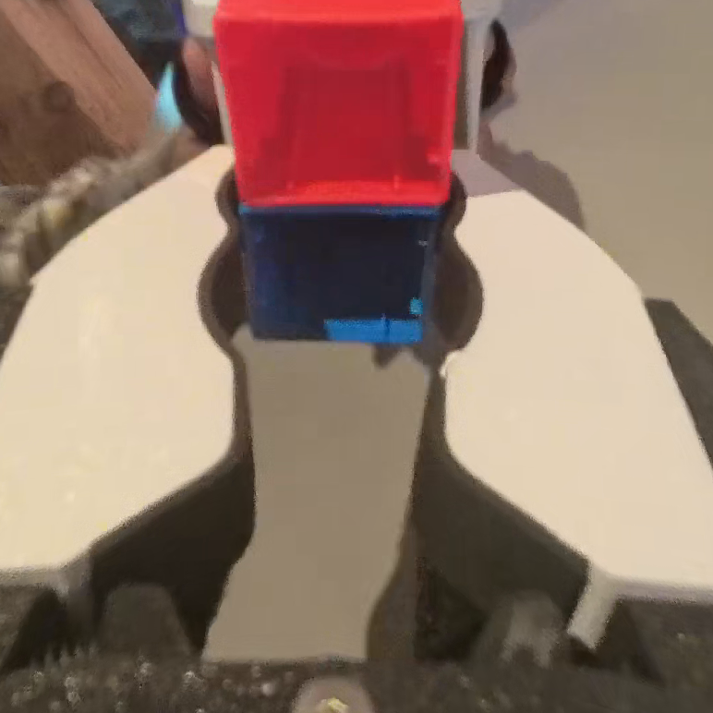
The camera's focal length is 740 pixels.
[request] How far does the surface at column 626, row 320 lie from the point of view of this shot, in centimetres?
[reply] 9cm.
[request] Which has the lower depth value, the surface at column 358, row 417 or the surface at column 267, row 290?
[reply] The surface at column 267, row 290.
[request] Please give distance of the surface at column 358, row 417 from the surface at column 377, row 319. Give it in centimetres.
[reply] 15cm.
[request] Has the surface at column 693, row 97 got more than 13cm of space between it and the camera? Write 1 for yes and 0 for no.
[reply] 1
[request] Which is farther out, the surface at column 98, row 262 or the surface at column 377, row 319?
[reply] The surface at column 377, row 319.
